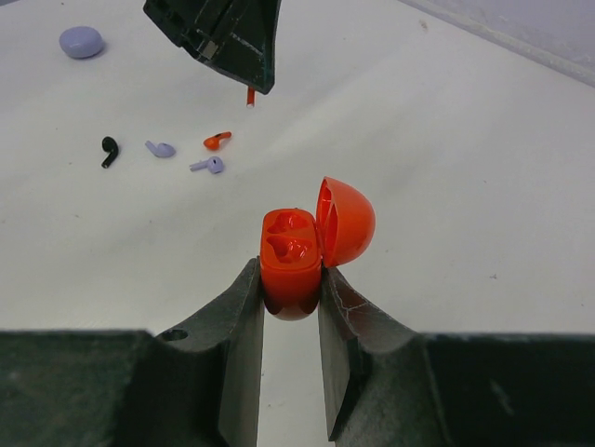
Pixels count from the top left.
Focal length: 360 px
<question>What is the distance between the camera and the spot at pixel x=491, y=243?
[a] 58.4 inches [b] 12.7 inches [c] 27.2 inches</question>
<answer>b</answer>
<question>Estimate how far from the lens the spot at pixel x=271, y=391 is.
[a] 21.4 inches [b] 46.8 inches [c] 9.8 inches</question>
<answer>c</answer>
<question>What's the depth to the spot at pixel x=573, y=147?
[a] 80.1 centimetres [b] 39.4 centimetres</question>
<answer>b</answer>
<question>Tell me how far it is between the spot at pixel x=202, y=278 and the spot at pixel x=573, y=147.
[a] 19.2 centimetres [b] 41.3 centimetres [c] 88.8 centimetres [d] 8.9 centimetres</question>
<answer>b</answer>
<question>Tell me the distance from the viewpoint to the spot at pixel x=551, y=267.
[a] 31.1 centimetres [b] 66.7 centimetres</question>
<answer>a</answer>
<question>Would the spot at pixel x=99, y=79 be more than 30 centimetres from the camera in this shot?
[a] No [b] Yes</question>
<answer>b</answer>
